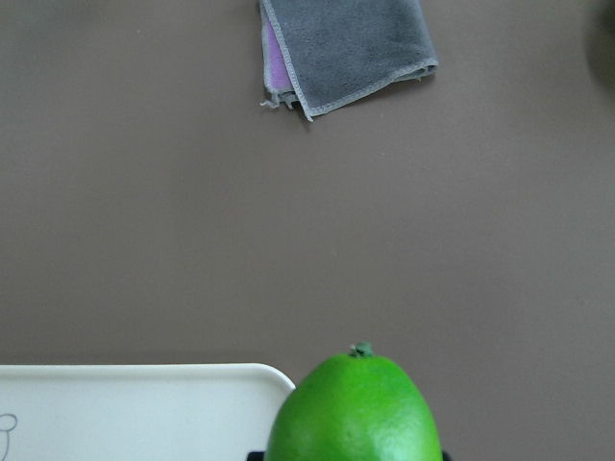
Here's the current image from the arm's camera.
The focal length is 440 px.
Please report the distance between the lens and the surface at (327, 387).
about 0.127 metres

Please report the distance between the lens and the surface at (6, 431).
about 0.325 metres

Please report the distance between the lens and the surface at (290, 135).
about 0.345 metres

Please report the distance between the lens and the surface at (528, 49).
about 0.328 metres

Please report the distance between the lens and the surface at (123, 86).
about 0.383 metres

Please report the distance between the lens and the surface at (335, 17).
about 0.353 metres

